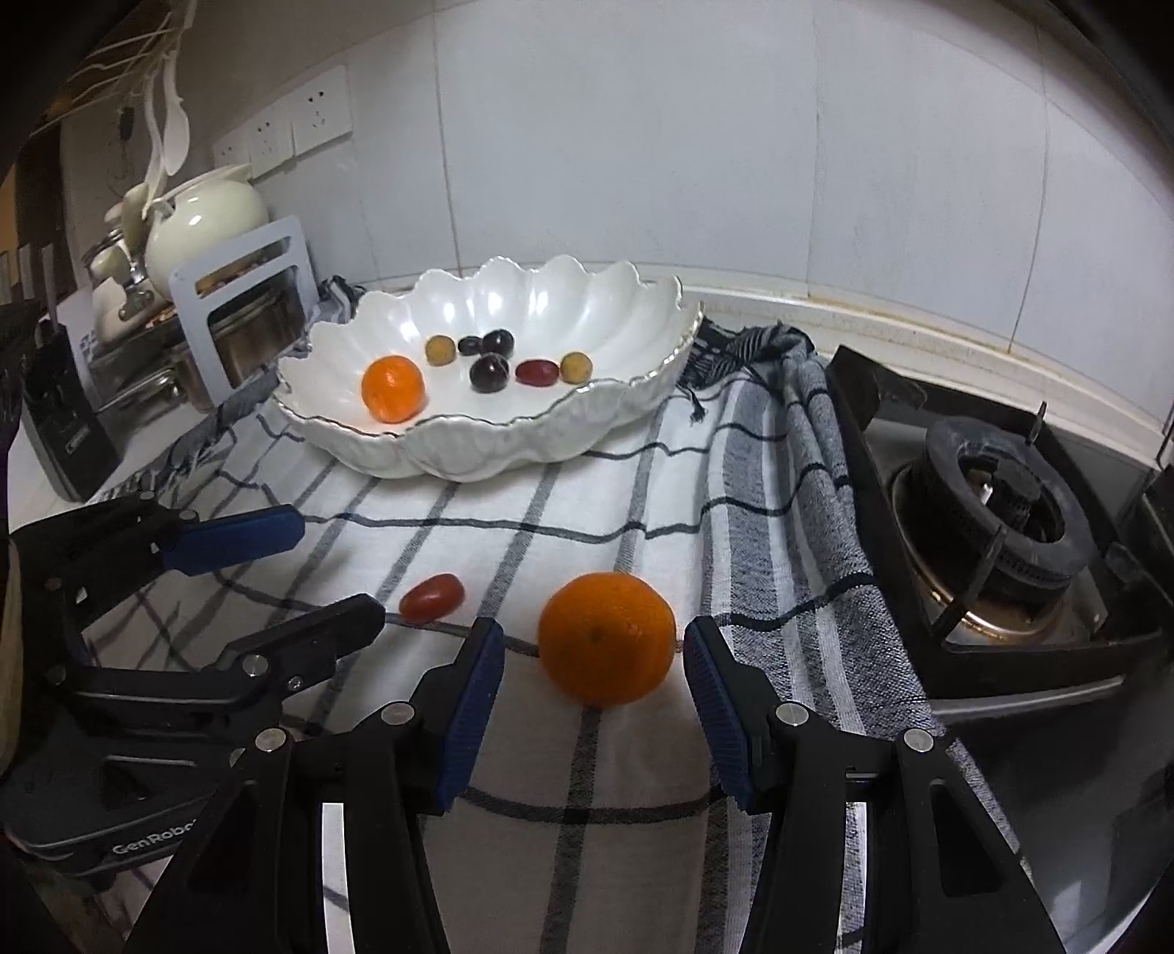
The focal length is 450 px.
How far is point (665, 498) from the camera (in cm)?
23.0
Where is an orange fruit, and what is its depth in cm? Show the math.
Position in the image: (605, 630)
Edge pixels: (607, 572), (607, 706)
Apparent size = 706 − 572 = 134 px
Real size ≈ 4.5 cm
Depth = focal length × real size / apparent size = 450 × 4.5 / 134 = 15.1 cm
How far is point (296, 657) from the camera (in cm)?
9.3
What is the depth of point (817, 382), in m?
0.224
